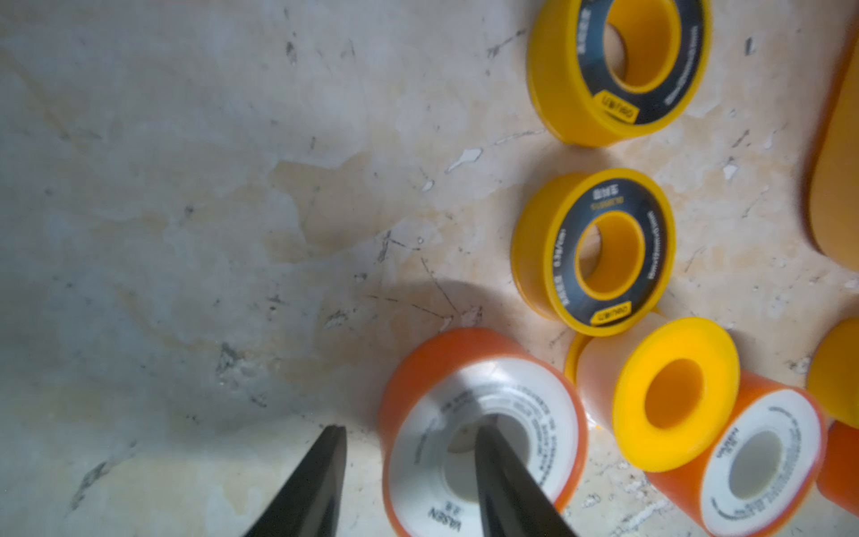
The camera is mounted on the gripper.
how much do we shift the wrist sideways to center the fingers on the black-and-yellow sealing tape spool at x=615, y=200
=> 2.7in to the right.
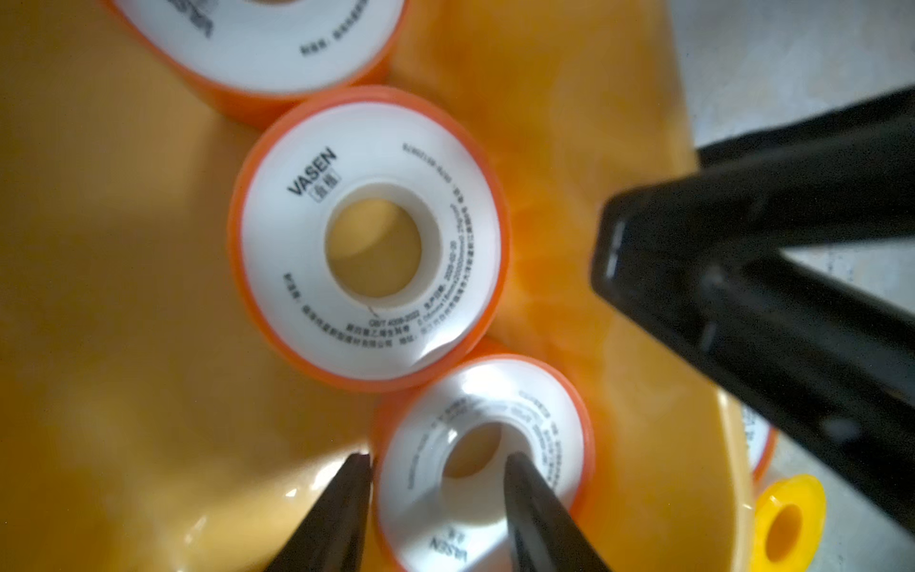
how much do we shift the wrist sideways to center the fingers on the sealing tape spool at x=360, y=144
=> 0.8in to the left.
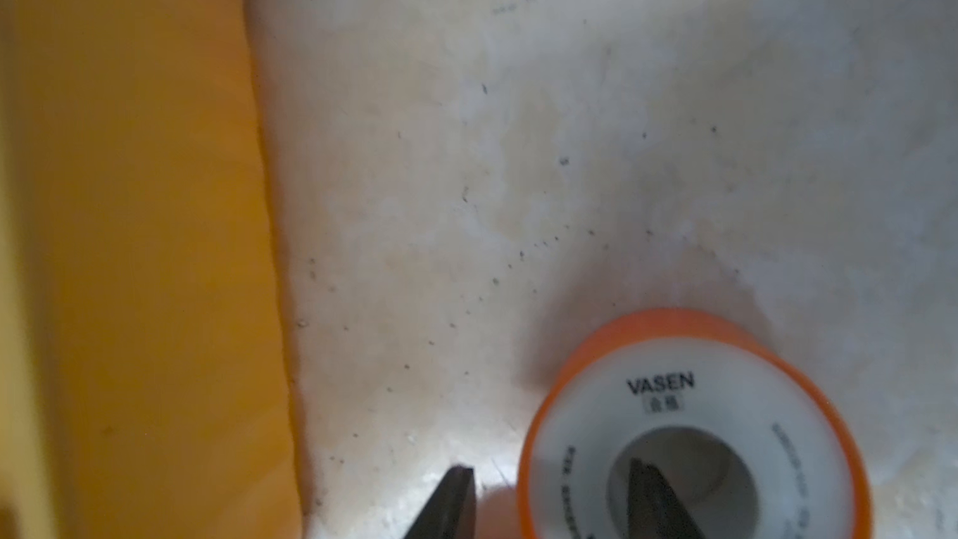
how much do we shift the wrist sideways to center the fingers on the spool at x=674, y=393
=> 1.1in to the right.
